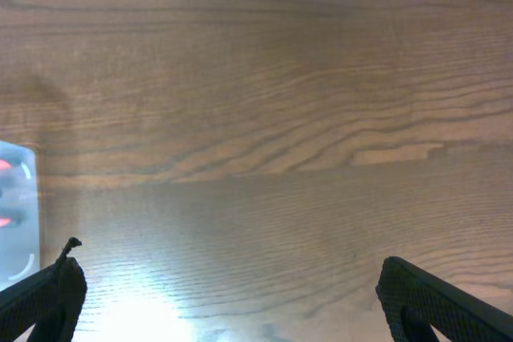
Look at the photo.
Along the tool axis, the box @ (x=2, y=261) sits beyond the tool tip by 154 mm.
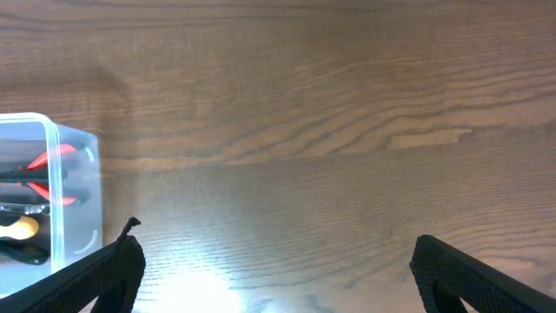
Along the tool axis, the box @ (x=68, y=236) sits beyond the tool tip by 156 mm.
